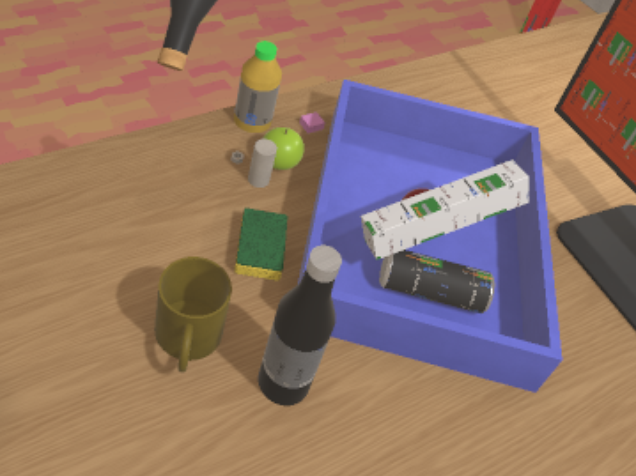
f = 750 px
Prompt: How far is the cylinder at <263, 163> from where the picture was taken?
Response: 102.2 cm

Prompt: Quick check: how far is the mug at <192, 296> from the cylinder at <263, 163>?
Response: 21.7 cm

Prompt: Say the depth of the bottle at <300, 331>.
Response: 75.9 cm

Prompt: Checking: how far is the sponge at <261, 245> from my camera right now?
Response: 96.6 cm

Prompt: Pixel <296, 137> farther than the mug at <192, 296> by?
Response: 15.0 cm

